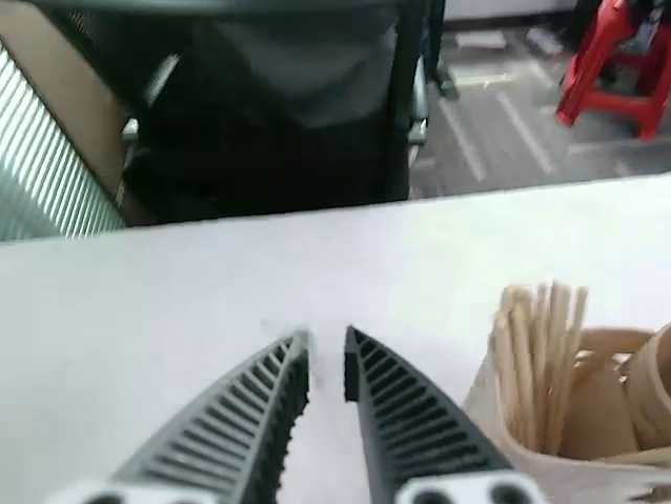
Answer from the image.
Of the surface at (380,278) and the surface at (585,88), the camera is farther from the surface at (585,88).
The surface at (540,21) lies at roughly 220cm from the camera.
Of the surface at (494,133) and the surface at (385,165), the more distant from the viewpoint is the surface at (494,133).
